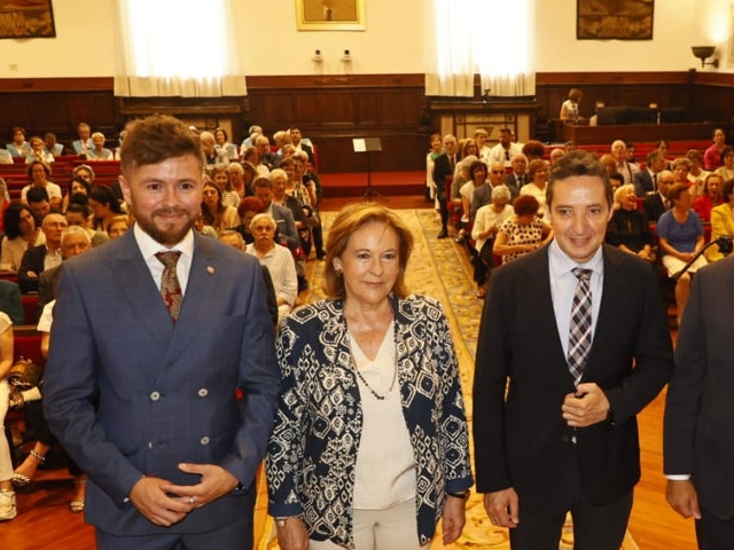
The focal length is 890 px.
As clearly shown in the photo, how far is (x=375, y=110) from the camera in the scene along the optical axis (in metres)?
17.6

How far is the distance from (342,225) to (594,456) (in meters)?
0.88

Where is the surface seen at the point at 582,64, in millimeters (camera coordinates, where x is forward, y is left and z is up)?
(17379, -4238, 4135)

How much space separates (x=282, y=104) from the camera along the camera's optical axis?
57.5 ft

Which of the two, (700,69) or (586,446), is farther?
(700,69)

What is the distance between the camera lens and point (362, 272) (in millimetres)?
2193

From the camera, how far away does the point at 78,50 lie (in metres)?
17.4

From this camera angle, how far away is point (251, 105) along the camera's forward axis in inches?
689

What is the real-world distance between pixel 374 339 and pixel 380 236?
27 centimetres

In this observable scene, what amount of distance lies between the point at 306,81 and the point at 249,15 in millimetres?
1568

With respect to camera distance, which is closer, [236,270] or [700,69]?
[236,270]

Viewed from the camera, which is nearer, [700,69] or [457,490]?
[457,490]

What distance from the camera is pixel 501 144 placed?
511 inches

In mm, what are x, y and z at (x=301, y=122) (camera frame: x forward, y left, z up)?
(17620, 1217, 2922)

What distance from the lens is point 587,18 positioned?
17214 mm

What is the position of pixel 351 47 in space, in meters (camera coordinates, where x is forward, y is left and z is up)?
(17.38, 0.25, 4.31)

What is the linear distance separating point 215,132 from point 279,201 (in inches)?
228

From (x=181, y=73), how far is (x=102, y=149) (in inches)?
99.6

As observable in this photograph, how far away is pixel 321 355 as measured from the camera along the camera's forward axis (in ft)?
7.30

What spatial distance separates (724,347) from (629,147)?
12185mm

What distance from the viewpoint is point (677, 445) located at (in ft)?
7.54
